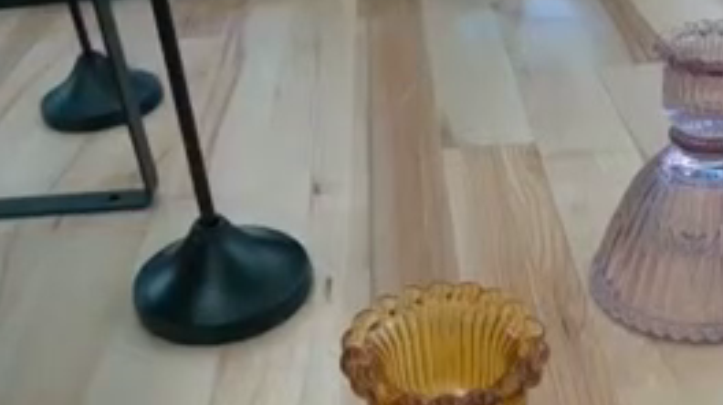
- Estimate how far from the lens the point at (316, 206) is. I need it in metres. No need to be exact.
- roughly 0.41 metres
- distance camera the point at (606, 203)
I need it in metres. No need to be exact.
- roughly 0.39 metres
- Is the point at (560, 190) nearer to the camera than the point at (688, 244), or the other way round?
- the point at (688, 244)
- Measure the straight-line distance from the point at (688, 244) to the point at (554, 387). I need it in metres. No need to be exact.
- roughly 0.07 metres
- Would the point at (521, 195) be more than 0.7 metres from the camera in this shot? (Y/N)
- N
